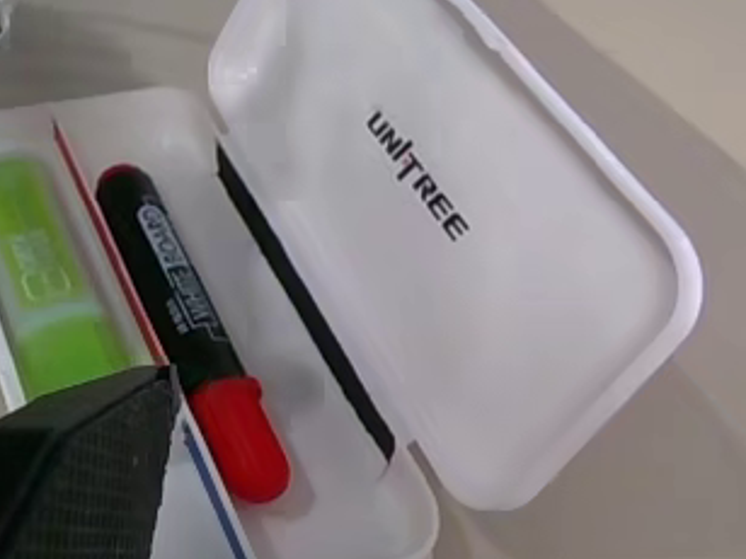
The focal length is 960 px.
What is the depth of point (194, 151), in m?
0.340
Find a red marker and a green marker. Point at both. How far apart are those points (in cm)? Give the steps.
Red marker: pixel (224, 395), depth ≈ 25.7 cm
Green marker: pixel (66, 342), depth ≈ 26.2 cm
Gap across the image ≈ 4.7 cm
Depth gap = 26.2 - 25.7 = 0.5 cm
Total distance = √(gap across the image² + depth gap²) = √(4.7² + 0.5²) = 4.7 cm
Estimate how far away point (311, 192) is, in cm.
30.2
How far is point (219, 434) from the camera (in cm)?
25.3
